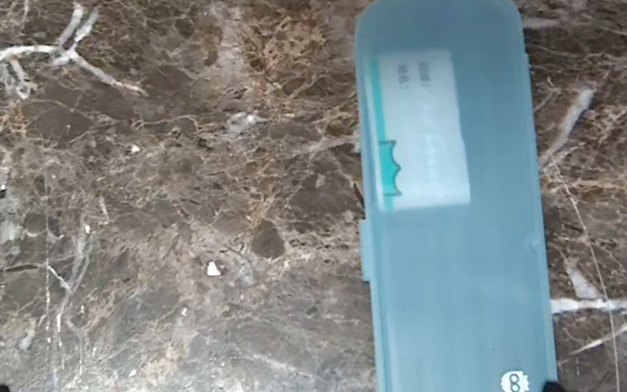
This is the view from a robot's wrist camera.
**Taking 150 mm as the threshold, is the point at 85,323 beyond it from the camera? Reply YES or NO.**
YES

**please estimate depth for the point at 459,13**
Estimated at 23.6 cm.

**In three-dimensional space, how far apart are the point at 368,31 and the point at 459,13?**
4.0 cm

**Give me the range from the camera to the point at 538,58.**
25.6 cm.

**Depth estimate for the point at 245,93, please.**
The depth is 26.1 cm.

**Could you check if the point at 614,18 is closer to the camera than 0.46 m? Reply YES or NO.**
YES

